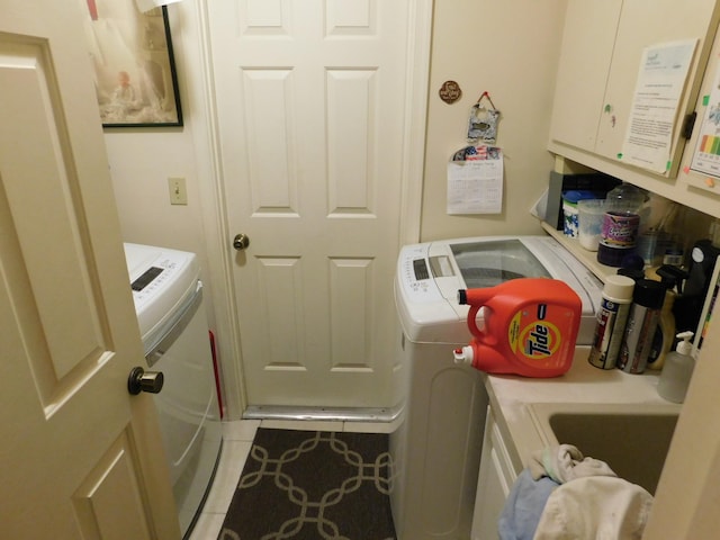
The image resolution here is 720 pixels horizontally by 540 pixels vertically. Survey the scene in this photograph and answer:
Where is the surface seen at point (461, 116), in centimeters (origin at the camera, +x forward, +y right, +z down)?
(177, 38, -57)

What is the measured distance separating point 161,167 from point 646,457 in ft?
6.19

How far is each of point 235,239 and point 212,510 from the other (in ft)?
3.59

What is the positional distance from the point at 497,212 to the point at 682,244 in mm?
662

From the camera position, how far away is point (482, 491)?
1307mm

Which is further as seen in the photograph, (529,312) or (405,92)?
(405,92)

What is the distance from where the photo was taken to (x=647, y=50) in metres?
1.06

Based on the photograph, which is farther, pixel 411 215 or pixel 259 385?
pixel 259 385

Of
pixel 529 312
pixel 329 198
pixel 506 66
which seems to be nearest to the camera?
pixel 529 312

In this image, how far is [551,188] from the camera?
176cm

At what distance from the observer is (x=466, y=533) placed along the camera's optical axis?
1.61 meters

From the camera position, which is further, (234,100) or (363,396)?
(363,396)

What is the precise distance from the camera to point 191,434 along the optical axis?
169cm

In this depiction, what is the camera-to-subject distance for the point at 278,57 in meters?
1.82

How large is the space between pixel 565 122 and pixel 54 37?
4.75 ft

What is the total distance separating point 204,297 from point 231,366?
1.24 ft

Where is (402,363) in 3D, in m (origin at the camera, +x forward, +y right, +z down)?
(1.55, 0.14, 0.31)

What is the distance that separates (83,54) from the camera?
0.82 meters

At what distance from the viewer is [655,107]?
3.36ft

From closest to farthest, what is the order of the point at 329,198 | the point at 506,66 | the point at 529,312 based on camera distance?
the point at 529,312, the point at 506,66, the point at 329,198

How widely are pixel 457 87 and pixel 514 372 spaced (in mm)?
1070

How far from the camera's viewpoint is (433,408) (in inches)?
56.4

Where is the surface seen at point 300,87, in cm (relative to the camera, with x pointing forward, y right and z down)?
(185, -23, -71)
